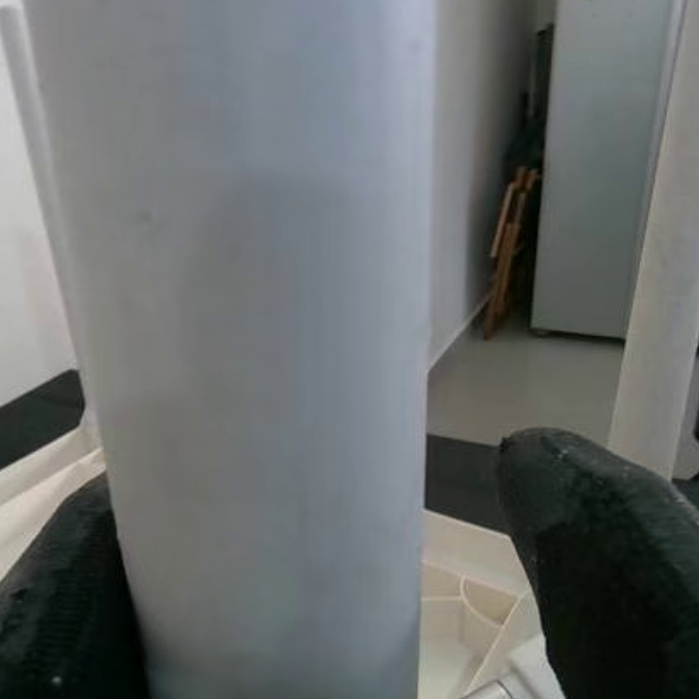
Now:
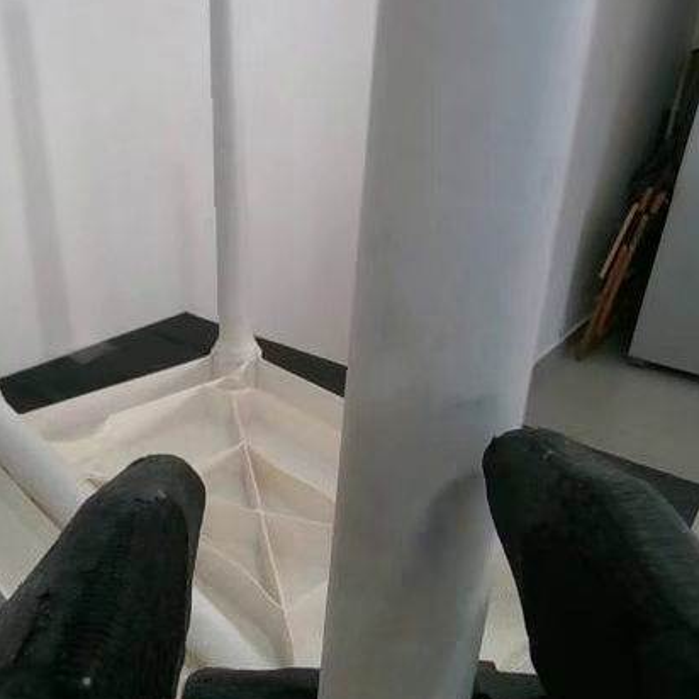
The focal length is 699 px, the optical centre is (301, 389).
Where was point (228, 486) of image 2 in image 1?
hidden
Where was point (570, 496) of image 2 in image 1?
on the gripper
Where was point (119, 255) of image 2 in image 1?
out of view
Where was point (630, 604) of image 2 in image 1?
on the gripper
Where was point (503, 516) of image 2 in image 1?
on the gripper
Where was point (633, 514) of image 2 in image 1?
on the gripper
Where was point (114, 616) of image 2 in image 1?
on the gripper
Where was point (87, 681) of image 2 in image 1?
on the gripper
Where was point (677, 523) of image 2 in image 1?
on the gripper
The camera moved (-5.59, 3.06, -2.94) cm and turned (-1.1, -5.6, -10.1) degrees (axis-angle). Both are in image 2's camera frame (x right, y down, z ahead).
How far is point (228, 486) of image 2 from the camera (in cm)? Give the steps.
Match in image 1: hidden, so can't triangulate
Estimated depth: about 55.5 cm
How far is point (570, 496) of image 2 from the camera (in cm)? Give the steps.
Match in image 1: it moves with the camera, so can't triangulate
Estimated depth: about 7.7 cm
